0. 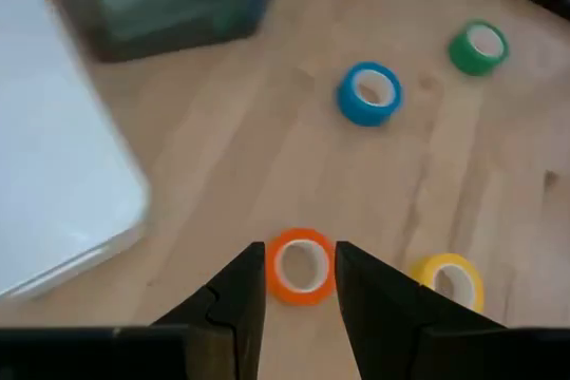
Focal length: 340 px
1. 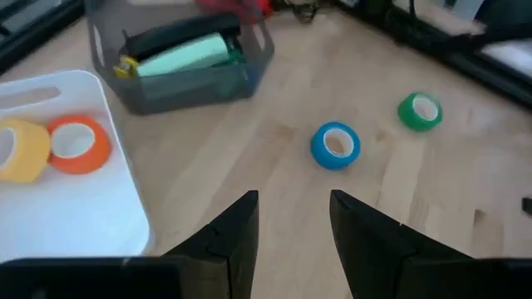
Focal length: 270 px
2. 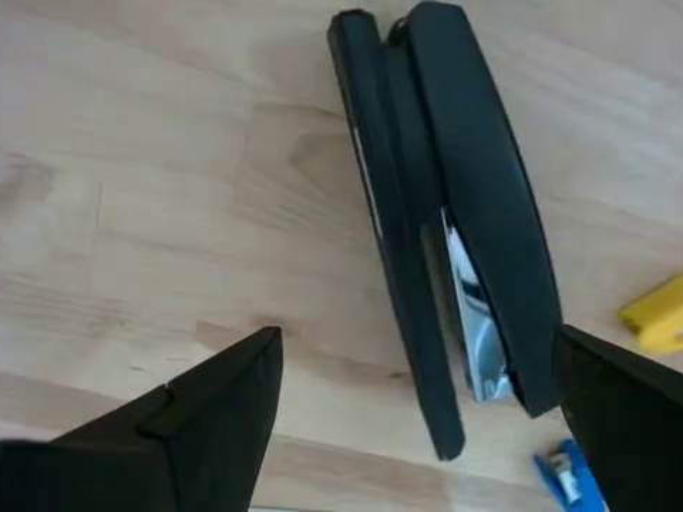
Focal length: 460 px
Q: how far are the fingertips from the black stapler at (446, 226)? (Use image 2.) 2.1 inches
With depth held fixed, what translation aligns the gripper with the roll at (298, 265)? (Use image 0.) right: 0.7 inches / down: 4.2 inches
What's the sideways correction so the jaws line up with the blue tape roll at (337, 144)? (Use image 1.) right: 3.2 inches
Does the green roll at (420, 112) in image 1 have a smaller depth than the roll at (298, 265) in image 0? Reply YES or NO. NO
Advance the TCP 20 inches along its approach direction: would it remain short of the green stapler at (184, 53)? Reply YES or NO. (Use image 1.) NO
